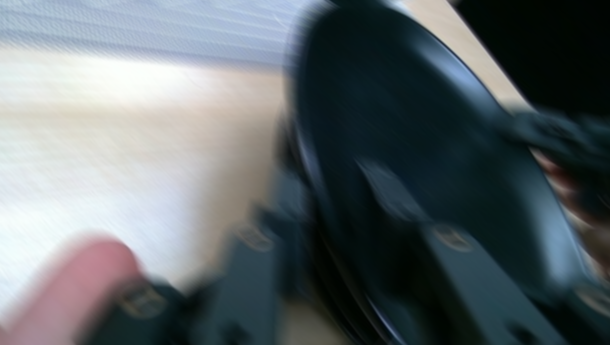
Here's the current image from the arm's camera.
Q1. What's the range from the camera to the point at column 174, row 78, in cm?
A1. 17 centimetres

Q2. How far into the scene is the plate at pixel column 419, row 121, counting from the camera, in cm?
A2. 20 centimetres

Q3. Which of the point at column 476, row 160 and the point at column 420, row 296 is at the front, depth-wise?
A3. The point at column 420, row 296

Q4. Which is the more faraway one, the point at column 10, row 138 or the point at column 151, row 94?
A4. The point at column 151, row 94

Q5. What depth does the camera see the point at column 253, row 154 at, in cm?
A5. 18 centimetres

